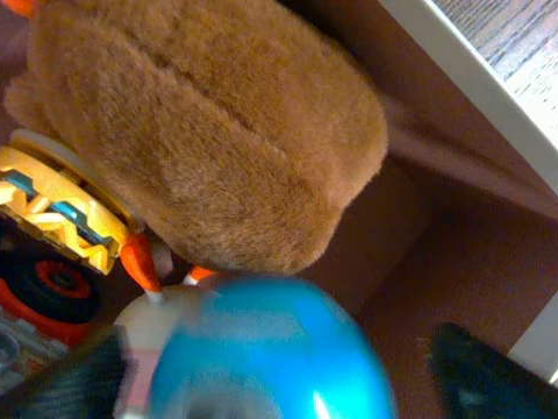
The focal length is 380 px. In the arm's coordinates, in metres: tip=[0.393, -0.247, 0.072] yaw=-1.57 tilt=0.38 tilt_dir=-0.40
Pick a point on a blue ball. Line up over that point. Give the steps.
Blue ball: at (259, 338)
Going straight down, the gripper lands at: (281, 344)
Error right in the picture ≈ -0.006 m
Error up in the picture ≈ 0.008 m
Picture right, in the arm's axes = (cos(yaw), sin(yaw)) = (cos(-1.57), sin(-1.57)) = (0.001, -1.000)
Picture up, in the arm's axes = (-sin(yaw), cos(yaw)) = (1.000, 0.001)
Move = error right × picture right + error up × picture up = -0.006 × (0.001, -1.000) + 0.008 × (1.000, 0.001) = (0.008, 0.006) m
Goal = tip + move = (0.393, -0.247) + (0.008, 0.006) = (0.401, -0.241) m
Length of the move = √(0.008² + 0.006²) = 0.010 m
Lined up before the move (within 0.02 m)? 0.010 < 0.02, so yes
